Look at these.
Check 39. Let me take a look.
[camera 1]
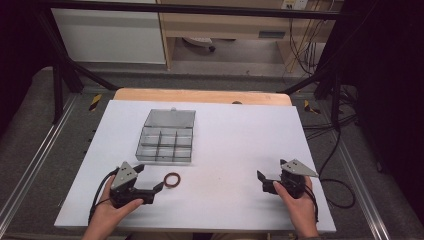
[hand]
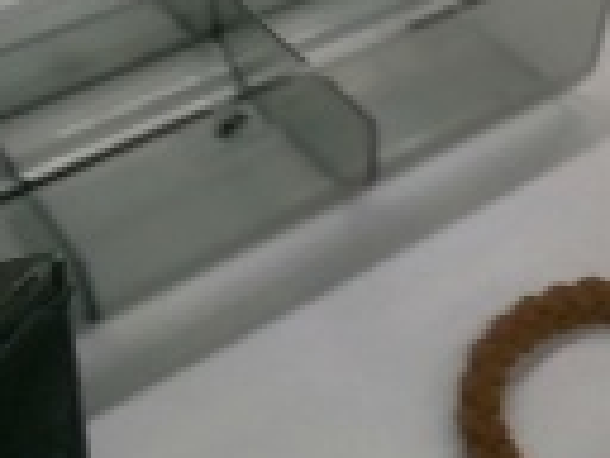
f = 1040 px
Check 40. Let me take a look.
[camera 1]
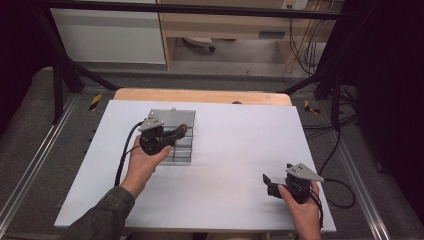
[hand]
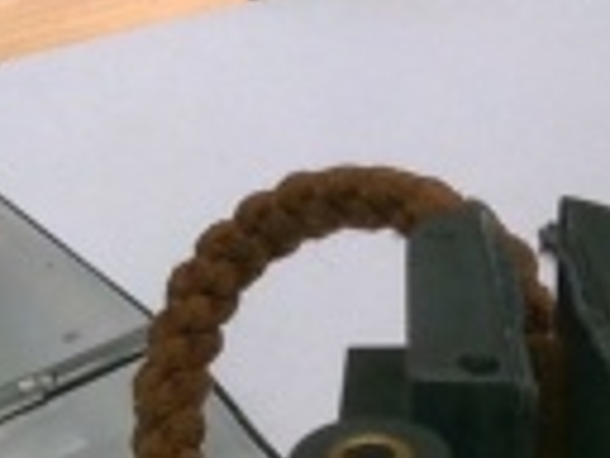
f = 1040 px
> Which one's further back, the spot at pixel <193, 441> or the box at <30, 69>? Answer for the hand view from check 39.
box at <30, 69>
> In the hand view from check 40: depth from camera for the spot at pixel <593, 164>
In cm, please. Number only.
36.8
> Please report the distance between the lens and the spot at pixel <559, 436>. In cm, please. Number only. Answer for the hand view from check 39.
17.2
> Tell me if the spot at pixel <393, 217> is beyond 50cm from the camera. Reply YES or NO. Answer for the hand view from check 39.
NO
